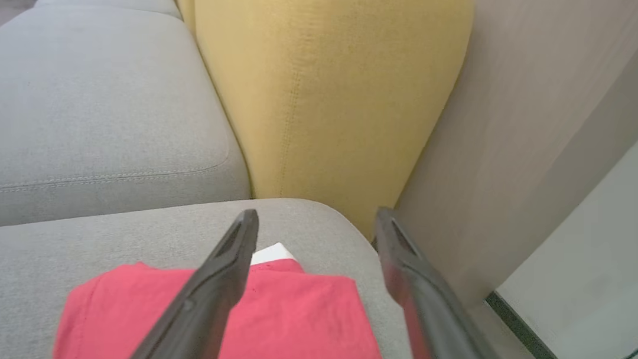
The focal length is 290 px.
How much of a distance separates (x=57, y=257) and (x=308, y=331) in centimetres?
23.4

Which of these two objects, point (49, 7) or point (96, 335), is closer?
point (96, 335)

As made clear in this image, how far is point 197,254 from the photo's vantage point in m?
0.284

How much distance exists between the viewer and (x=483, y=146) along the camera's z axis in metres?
0.477

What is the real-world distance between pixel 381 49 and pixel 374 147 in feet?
0.502

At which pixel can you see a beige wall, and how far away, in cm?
[553,77], 38.3 cm

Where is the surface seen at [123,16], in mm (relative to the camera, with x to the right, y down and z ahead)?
(-659, -553, 973)

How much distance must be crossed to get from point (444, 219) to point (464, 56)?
0.292 meters

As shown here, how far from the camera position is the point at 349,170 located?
0.491 m

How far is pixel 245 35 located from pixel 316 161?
0.814 ft

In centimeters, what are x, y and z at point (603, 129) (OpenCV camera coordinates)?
(37.6, -6.6, 38.1)

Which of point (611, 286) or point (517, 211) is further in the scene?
point (611, 286)

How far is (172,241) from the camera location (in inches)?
11.48

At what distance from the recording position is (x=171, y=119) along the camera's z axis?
512 mm

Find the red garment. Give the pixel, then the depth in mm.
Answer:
[288,330], 206 mm

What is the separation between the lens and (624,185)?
1.558 ft

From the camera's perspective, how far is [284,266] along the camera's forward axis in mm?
261

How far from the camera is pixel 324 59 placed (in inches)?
14.48

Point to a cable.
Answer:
[637, 351]

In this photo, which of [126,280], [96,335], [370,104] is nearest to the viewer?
[96,335]

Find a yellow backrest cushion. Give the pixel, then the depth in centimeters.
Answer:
(323, 77), 37.9 centimeters
